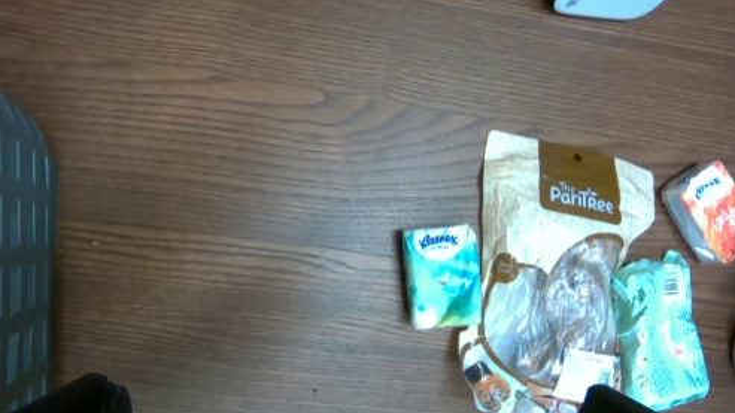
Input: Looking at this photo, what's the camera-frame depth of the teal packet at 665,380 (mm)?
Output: 386
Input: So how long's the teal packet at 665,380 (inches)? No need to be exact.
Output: 5
